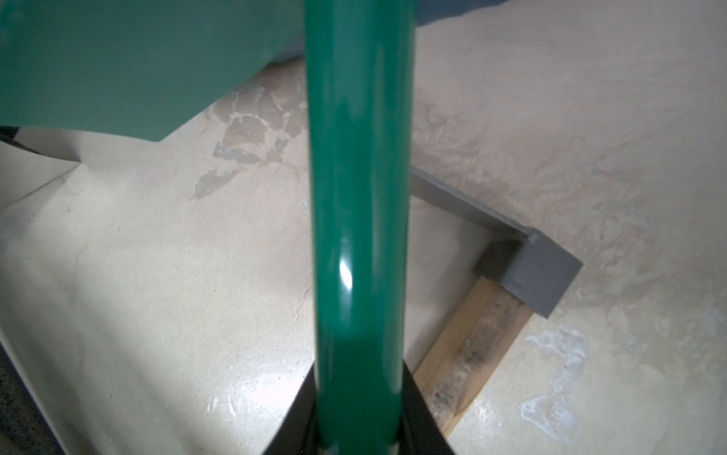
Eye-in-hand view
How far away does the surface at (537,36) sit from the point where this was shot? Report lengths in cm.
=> 15.7cm or so.
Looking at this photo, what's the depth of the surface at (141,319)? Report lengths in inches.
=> It's about 6.9in away.
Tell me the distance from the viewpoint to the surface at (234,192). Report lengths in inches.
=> Somewhere near 6.8in.
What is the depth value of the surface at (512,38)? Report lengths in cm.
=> Approximately 15.9cm.
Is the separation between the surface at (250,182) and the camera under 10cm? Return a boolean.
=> False
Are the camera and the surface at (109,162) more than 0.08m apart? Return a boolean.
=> True
